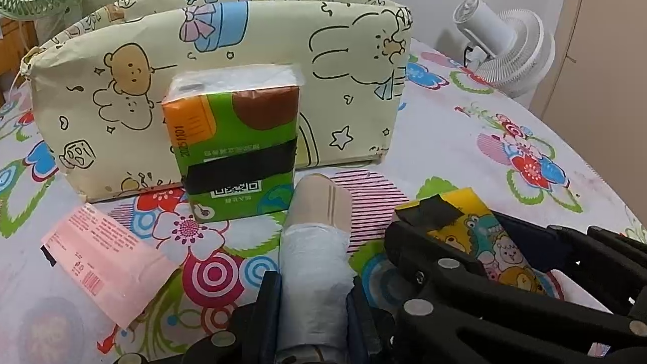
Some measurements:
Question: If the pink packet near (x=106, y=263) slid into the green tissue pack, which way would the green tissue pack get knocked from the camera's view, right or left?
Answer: Right

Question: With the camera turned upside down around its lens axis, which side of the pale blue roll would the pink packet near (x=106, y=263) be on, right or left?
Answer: Right

